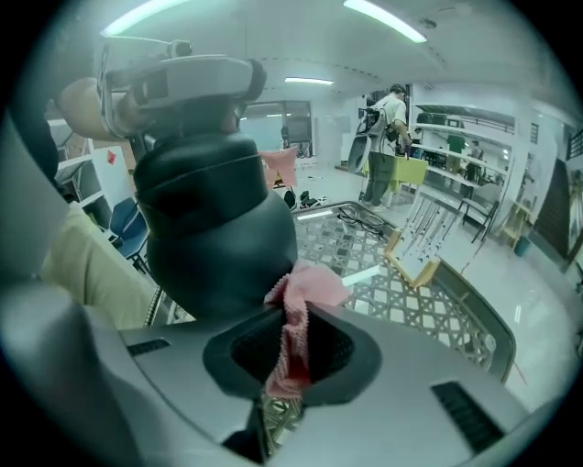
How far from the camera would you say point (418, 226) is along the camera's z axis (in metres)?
0.190

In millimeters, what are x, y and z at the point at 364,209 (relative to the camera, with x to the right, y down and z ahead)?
(246, -81, 432)

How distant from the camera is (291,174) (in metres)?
2.024

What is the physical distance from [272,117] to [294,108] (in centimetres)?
87.6

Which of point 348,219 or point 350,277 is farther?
point 348,219

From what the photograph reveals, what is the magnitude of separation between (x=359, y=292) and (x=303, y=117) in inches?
234.85

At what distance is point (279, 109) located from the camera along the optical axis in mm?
4048

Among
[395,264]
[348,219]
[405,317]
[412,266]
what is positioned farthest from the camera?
[348,219]

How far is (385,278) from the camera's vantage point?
0.224m

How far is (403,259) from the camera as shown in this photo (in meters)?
0.216

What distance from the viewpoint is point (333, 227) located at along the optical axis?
14.85 inches

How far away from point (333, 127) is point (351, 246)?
5486mm

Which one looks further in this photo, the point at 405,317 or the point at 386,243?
the point at 386,243

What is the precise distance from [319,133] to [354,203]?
5031 millimetres

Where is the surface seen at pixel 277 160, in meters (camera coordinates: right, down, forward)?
(-0.194, -0.988, 1.742)

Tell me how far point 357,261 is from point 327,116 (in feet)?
18.235

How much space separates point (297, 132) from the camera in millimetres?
4528

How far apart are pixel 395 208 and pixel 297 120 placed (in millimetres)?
4728

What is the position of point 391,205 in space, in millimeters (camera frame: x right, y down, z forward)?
(1611, -464, 1914)

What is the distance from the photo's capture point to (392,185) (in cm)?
158.6

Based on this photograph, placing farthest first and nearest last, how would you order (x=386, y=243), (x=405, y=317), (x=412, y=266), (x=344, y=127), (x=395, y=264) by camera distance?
1. (x=344, y=127)
2. (x=386, y=243)
3. (x=395, y=264)
4. (x=412, y=266)
5. (x=405, y=317)

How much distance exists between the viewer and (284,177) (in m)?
1.982

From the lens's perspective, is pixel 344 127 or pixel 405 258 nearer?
pixel 405 258
